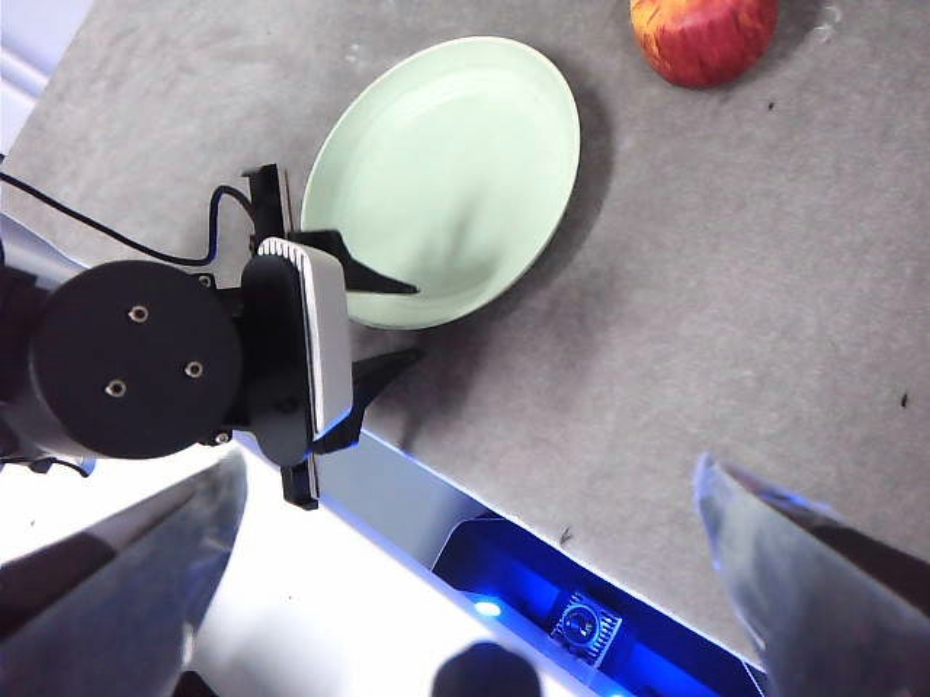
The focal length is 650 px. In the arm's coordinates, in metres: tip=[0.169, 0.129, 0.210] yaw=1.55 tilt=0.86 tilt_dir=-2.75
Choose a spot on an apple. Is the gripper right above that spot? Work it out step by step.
Apple: at (701, 34)
Spot straight below the gripper: (659, 560)
Error right in the picture ≈ 0.054 m
Error up in the picture ≈ 0.235 m
Picture right, in the arm's axes = (cos(yaw), sin(yaw)) = (cos(1.55), sin(1.55)) = (0.021, 1.000)
Picture up, in the arm's axes = (-sin(yaw), cos(yaw)) = (-1.000, 0.021)
Move = error right × picture right + error up × picture up = 0.054 × (0.021, 1.000) + 0.235 × (-1.000, 0.021) = (-0.234, 0.059) m
New position = tip + move = (0.169, 0.129) + (-0.234, 0.059) = (-0.065, 0.188) m
Length of the move = √((-0.234)² + 0.059²) = 0.241 m
Lined up (within 0.02 m)? 0.241 ≥ 0.02, so no
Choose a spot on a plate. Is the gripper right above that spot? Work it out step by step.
Plate: at (449, 160)
Spot straight below the gripper: (659, 560)
Error right in the picture ≈ -0.111 m
Error up in the picture ≈ 0.256 m
Picture right, in the arm's axes = (cos(yaw), sin(yaw)) = (cos(1.55), sin(1.55)) = (0.021, 1.000)
Picture up, in the arm's axes = (-sin(yaw), cos(yaw)) = (-1.000, 0.021)
Move = error right × picture right + error up × picture up = -0.111 × (0.021, 1.000) + 0.256 × (-1.000, 0.021) = (-0.258, -0.106) m
New position = tip + move = (0.169, 0.129) + (-0.258, -0.106) = (-0.089, 0.023) m
Length of the move = √((-0.258)² + (-0.106)²) = 0.279 m
Lined up (within 0.02 m)? 0.279 ≥ 0.02, so no
